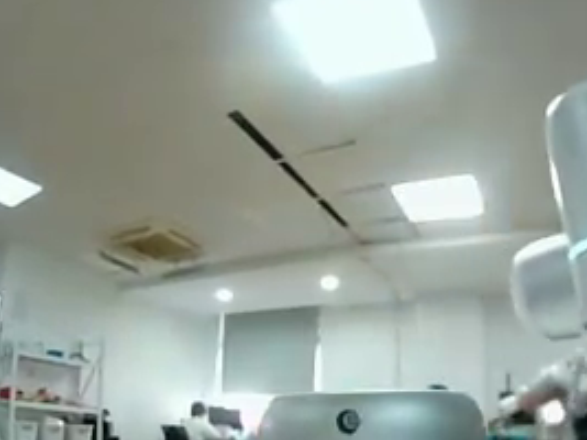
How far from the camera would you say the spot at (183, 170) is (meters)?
approx. 3.284 m

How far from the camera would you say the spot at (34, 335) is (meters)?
approx. 4.317 m

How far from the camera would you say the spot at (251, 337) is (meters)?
approx. 5.644 m

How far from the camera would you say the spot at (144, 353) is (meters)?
approx. 5.305 m

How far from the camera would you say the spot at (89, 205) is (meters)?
approx. 3.743 m

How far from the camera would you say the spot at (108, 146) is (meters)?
approx. 2.997 m

